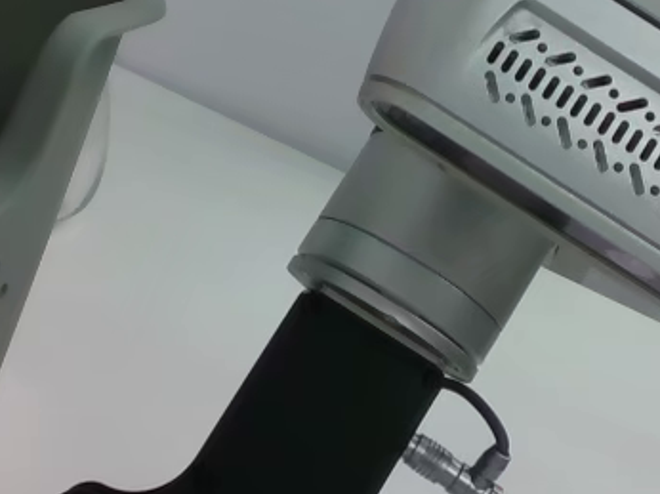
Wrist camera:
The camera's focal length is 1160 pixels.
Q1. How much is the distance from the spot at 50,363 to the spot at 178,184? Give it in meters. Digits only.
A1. 0.25

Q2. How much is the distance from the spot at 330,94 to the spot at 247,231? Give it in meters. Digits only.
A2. 0.22

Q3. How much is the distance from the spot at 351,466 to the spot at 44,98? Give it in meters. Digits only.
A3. 0.11

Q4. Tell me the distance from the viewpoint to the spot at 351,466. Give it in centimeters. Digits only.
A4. 28

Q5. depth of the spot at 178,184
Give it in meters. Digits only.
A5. 0.71

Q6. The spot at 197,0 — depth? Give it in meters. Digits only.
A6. 0.87

